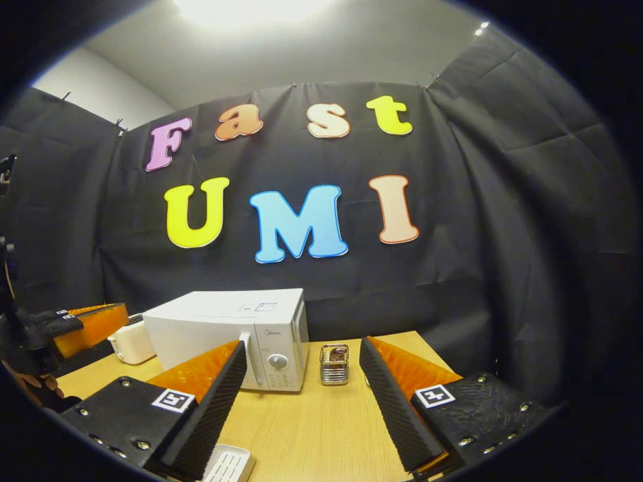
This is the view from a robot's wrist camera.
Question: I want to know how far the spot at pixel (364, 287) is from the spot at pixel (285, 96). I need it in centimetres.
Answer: 106.6 centimeters

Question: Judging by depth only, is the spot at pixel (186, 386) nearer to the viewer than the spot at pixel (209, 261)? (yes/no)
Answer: yes

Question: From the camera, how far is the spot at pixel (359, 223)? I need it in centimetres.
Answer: 83.4 centimeters

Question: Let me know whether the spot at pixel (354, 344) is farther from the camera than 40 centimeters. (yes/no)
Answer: yes

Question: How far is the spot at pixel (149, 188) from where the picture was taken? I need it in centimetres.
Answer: 82.5 centimeters

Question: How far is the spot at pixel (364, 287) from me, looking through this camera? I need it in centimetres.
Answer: 80.2 centimeters

